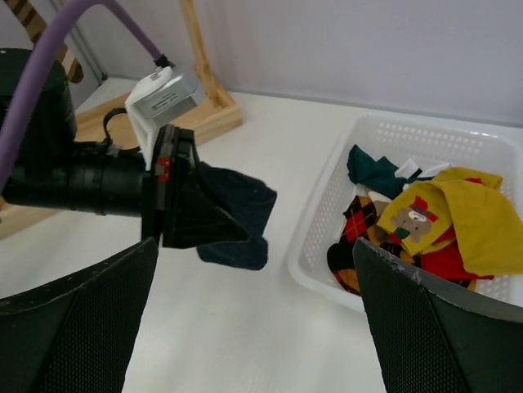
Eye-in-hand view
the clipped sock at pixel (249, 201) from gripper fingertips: 16 centimeters
